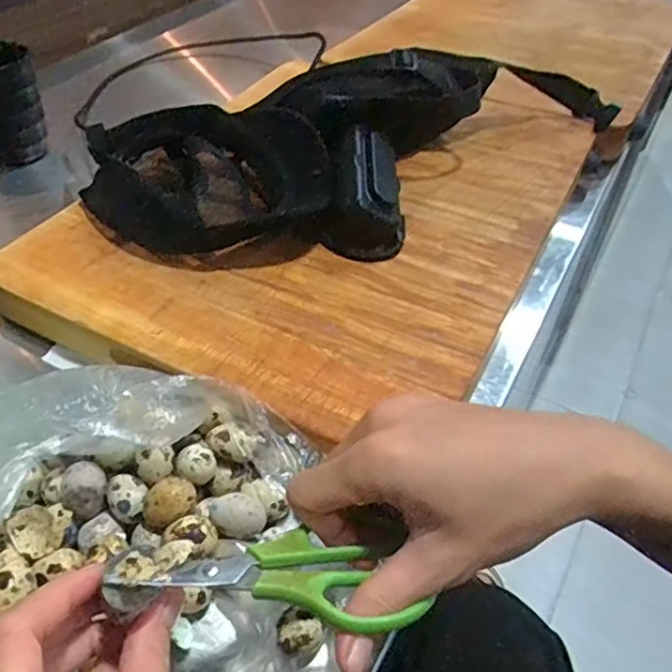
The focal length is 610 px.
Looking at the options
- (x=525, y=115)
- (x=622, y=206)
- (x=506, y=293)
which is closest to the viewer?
(x=506, y=293)

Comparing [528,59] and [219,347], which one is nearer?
[219,347]

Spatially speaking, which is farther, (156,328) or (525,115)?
(525,115)

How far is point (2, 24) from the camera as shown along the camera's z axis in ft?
3.211

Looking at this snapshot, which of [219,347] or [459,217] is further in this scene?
[459,217]

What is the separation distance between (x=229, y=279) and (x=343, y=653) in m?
0.288

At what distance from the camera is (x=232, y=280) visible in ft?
1.502

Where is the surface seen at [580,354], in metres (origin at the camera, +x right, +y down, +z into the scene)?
(0.584, 0.044, 1.493)

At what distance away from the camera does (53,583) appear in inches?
9.10

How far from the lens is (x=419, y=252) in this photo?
487 millimetres

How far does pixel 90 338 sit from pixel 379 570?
27.5 cm

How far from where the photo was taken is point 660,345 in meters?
1.592

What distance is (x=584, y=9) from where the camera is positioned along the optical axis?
0.898 m

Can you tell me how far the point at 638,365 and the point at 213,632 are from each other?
1.447 metres

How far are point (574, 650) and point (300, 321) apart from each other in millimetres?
958

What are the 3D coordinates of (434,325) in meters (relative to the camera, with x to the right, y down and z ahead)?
(0.068, -0.007, 0.428)

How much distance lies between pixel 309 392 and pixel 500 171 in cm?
32.3

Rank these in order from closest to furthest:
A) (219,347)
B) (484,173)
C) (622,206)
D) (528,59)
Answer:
(219,347) < (484,173) < (528,59) < (622,206)

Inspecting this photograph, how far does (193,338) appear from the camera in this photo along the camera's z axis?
40.9cm

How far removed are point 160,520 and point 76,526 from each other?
0.053m

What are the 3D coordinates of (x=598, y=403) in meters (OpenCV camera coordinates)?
(0.611, 0.157, 1.455)

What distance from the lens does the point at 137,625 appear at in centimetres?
24.4

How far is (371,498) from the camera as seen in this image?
0.861ft
